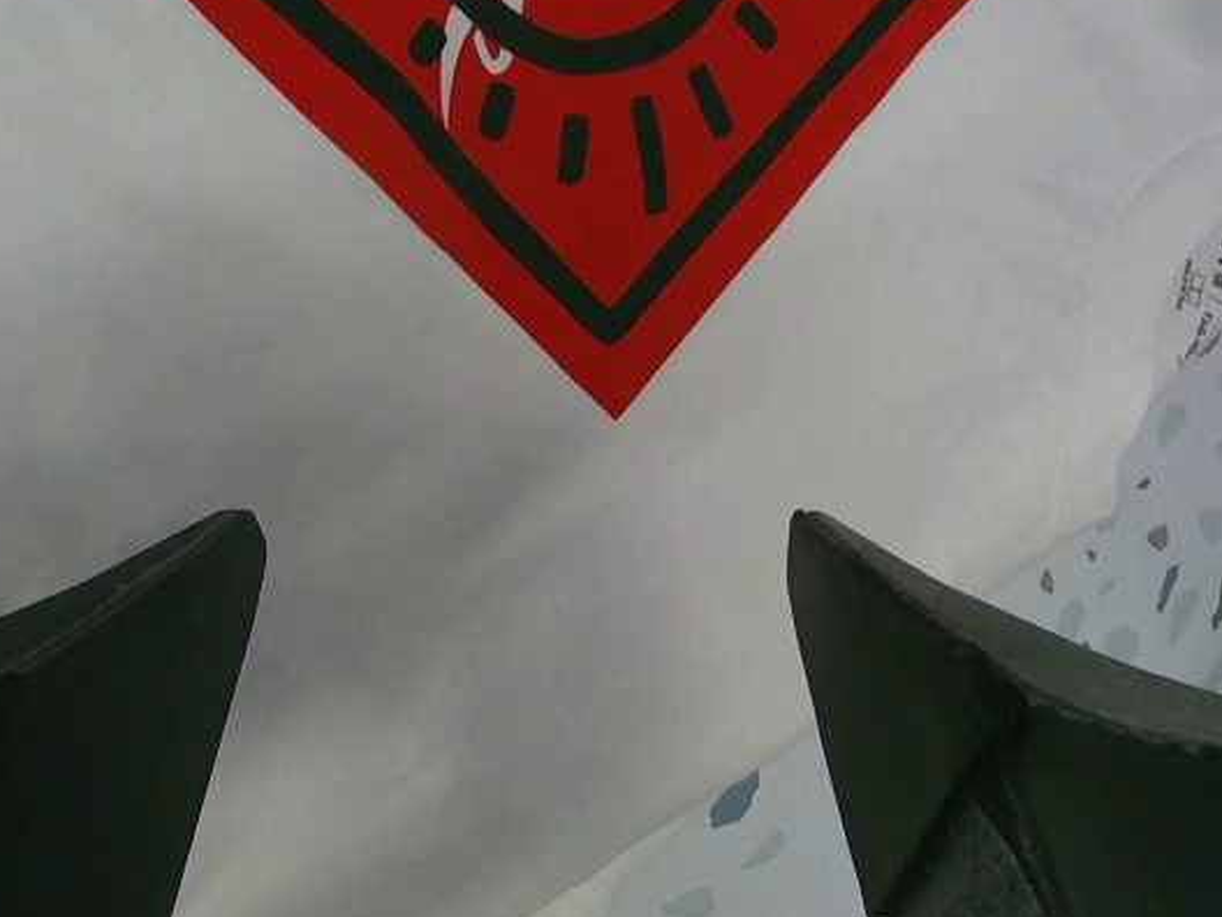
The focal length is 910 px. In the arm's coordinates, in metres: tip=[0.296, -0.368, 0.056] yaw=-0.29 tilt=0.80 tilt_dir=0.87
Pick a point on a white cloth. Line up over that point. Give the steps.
White cloth: at (121, 309)
Where the gripper would land: (449, 473)
Offset right in the picture ≈ -0.059 m
Offset up in the picture ≈ 0.034 m
Picture right, in the arm's axes = (cos(yaw), sin(yaw)) = (cos(-0.29), sin(-0.29)) = (0.958, -0.286)
Picture up, in the arm's axes = (-sin(yaw), cos(yaw)) = (0.286, 0.958)
Move = offset right × picture right + offset up × picture up = -0.059 × (0.958, -0.286) + 0.034 × (0.286, 0.958) = (-0.047, 0.049) m
Goal = tip + move = (0.296, -0.368) + (-0.047, 0.049) = (0.249, -0.319) m
Length of the move = √((-0.047)² + 0.049²) = 0.068 m
Lined up before the move (within 0.02 m)? 0.068 ≥ 0.02, so no
